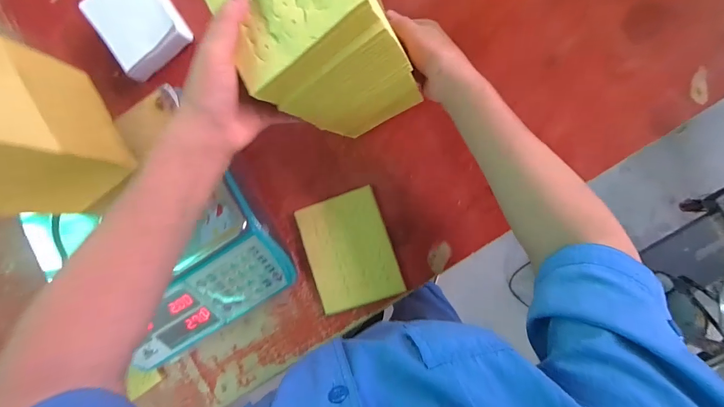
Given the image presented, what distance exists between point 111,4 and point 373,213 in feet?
1.667

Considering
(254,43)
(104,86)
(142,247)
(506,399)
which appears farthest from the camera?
(104,86)

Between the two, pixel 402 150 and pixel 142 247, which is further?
pixel 402 150

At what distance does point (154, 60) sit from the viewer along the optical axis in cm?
51.4

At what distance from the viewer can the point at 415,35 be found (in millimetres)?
372

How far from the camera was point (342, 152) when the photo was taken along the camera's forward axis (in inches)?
19.60

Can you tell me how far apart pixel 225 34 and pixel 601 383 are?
1.233ft

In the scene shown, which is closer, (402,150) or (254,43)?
(254,43)

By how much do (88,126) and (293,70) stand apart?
0.289 metres

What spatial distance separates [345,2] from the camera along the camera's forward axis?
248mm

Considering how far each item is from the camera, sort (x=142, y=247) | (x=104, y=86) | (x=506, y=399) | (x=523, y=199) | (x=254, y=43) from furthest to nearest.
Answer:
(x=104, y=86)
(x=523, y=199)
(x=254, y=43)
(x=142, y=247)
(x=506, y=399)

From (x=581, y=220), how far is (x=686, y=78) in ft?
0.952

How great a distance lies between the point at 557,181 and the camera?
1.104 feet

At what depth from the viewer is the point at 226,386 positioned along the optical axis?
1.695ft

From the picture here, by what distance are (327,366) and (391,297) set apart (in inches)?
7.82

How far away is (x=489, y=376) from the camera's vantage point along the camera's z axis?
237 mm

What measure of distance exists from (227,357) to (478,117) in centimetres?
50.1

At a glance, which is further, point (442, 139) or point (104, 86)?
point (104, 86)

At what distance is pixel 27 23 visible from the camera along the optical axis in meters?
0.591

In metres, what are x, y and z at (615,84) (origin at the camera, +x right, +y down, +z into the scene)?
(0.342, -0.161, 0.446)

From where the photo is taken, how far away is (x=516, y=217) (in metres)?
0.370

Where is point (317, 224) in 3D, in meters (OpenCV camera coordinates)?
(-0.067, 0.031, 0.494)

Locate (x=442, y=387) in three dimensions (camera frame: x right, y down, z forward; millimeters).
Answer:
(58, 134, 240)
